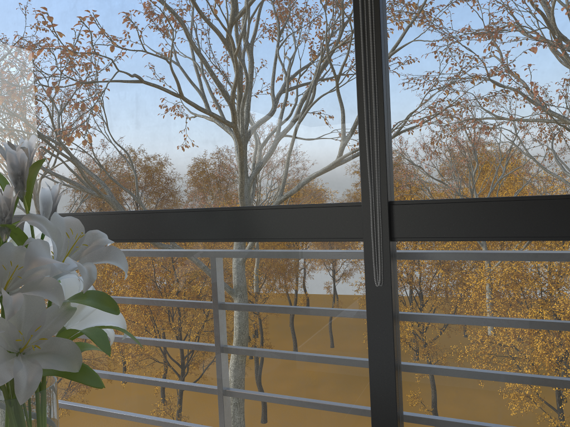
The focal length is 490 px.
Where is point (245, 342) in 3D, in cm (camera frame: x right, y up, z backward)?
(-110, -377, -1389)

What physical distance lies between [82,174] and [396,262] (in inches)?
399

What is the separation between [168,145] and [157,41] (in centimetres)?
75

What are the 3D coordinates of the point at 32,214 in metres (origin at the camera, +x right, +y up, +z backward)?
(-0.49, -0.01, -0.95)

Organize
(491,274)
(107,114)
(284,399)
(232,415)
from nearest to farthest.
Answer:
(107,114) < (284,399) < (232,415) < (491,274)

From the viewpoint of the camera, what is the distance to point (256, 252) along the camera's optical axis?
5.07 meters

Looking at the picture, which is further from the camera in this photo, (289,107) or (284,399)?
(284,399)

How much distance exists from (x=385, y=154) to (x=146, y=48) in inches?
114

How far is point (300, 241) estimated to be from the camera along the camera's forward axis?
4.06ft

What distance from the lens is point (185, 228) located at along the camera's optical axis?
1375 millimetres

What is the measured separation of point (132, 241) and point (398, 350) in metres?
3.18

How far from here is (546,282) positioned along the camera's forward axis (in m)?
28.2

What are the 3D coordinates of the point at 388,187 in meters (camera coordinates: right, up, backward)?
(0.24, 0.05, -1.13)

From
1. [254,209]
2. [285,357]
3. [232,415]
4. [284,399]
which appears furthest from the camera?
[232,415]

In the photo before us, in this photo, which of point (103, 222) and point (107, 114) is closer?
point (103, 222)

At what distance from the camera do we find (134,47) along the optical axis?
354cm

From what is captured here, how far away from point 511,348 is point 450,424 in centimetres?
2988

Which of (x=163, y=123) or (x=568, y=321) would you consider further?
(x=568, y=321)

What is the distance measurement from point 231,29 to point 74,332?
517 inches

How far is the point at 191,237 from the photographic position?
4.49 ft

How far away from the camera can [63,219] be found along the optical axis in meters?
1.04

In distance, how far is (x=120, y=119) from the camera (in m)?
3.59

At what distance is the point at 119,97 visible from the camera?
344 centimetres
